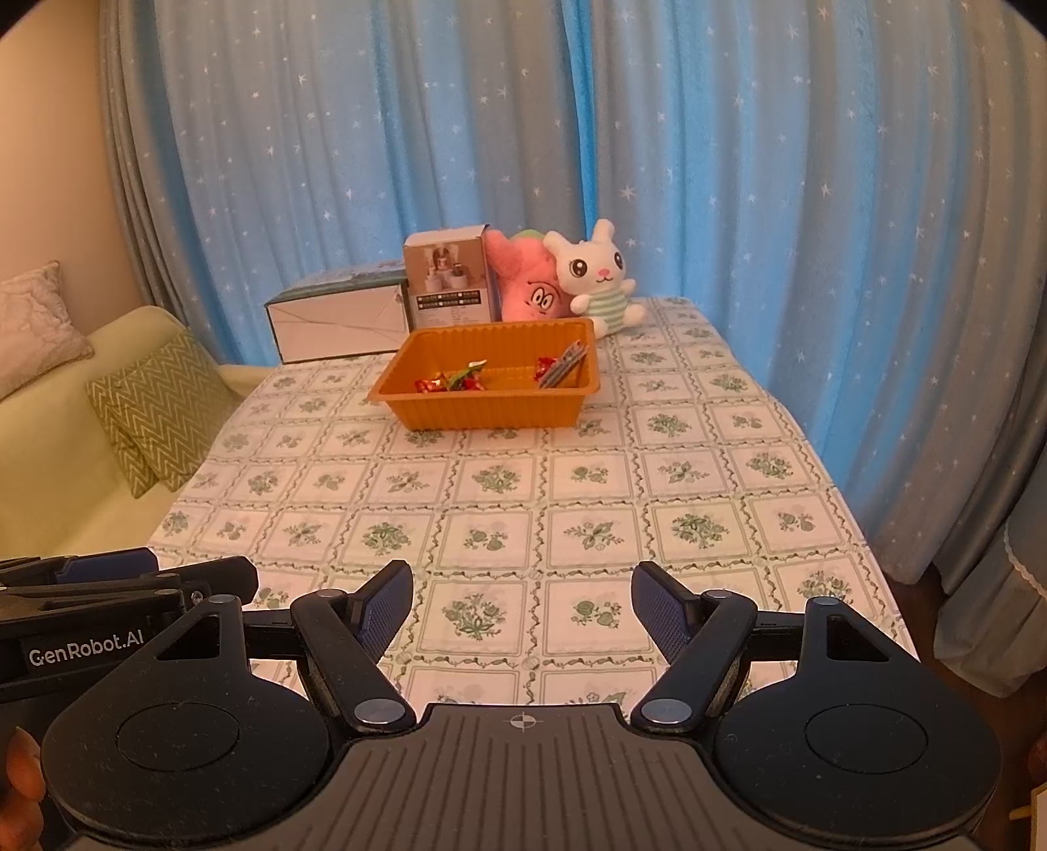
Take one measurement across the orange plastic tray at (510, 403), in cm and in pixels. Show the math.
Physical size ~ 27.7 cm
Edges: (375, 383), (597, 371)
Apparent size = sqrt((597 - 375)**2 + (383 - 371)**2) = 222 px
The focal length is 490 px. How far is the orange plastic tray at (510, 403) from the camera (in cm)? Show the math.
Depth = focal length * physical size / apparent size = 490 * 27.7 / 222 = 61.1 cm
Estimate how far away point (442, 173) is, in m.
0.945
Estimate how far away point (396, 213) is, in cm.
105.5
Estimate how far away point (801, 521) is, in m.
0.429
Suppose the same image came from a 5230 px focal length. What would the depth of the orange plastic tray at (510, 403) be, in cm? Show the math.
Depth = focal length * physical size / apparent size = 5230 * 27.7 / 222 = 652.6 cm
